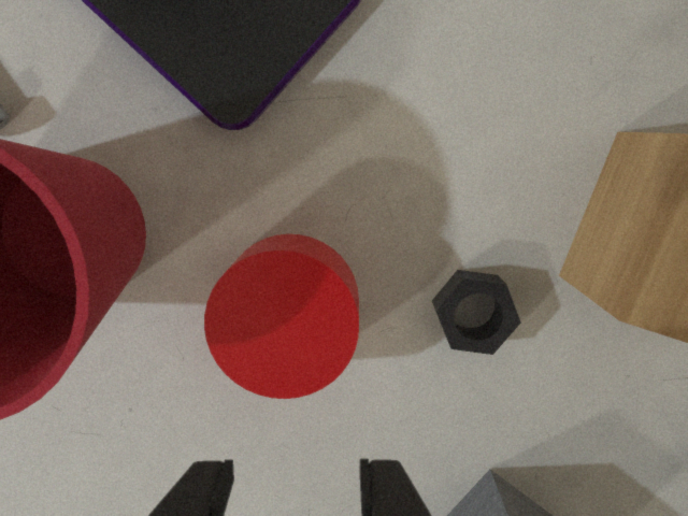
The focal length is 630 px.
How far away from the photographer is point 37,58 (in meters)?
0.21

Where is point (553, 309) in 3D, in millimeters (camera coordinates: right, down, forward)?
(76, 19, 228)

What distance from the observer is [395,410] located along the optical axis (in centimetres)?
23.8

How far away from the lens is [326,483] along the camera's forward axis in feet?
0.80

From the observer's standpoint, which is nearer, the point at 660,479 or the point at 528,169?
the point at 528,169

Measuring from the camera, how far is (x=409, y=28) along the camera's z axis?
20.9 centimetres

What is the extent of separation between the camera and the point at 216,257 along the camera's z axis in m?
0.23

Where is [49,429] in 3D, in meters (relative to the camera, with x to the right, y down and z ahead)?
(-0.114, 0.066, 0.242)

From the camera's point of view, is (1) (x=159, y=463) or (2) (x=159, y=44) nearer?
(2) (x=159, y=44)

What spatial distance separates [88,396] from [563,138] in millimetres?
198

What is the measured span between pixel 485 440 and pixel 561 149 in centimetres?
11.2

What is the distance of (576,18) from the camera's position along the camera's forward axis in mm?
207

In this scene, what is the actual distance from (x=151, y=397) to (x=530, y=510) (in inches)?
5.85

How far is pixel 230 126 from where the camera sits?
20.9 centimetres

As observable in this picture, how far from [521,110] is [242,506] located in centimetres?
18.3

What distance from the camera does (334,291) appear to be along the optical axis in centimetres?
19.7

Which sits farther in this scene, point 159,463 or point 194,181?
point 159,463
